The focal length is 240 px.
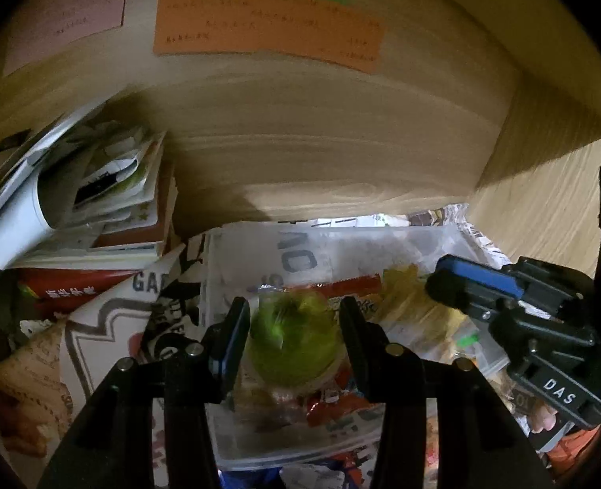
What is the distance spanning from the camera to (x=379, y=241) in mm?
326

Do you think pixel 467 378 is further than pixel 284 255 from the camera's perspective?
No

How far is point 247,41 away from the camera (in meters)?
0.14

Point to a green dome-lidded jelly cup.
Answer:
(292, 346)

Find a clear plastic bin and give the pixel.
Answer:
(335, 247)

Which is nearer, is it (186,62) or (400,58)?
(186,62)

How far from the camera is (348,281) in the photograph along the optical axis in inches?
8.47

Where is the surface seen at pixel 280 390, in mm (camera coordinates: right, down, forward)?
(-13, 96, 139)

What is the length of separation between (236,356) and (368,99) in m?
0.26

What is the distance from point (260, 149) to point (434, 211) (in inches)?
12.43

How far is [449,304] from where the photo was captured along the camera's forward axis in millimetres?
109

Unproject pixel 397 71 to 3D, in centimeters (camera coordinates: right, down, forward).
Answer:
(10.6, -18.5, 19.8)

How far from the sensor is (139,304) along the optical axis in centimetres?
12.4

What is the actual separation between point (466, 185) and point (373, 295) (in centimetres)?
34.6

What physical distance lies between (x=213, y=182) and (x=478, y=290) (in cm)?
23.8

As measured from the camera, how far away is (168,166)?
0.18 metres

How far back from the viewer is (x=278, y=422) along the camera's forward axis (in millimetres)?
138

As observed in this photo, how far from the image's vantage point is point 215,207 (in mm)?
253
